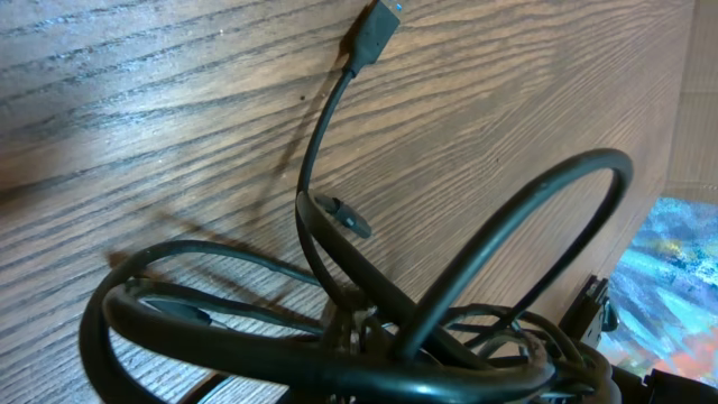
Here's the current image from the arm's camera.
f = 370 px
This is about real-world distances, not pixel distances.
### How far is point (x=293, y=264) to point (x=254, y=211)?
3.2 centimetres

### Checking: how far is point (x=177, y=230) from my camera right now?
12.5 centimetres

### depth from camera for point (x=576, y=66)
32.4 centimetres

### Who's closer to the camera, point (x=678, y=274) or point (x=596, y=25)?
point (x=596, y=25)

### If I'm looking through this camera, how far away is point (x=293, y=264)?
16.1 centimetres

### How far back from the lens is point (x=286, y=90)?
14.2 centimetres

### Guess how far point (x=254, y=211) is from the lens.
14.3 centimetres

